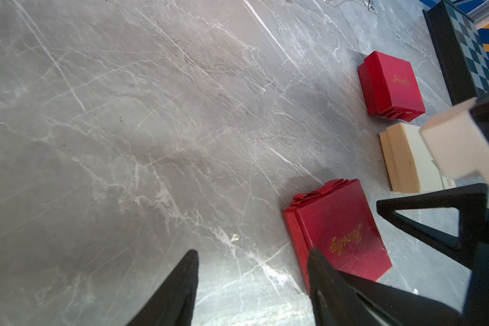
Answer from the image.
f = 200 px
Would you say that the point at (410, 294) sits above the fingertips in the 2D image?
no
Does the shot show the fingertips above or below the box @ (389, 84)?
below
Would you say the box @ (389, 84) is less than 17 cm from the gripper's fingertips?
no
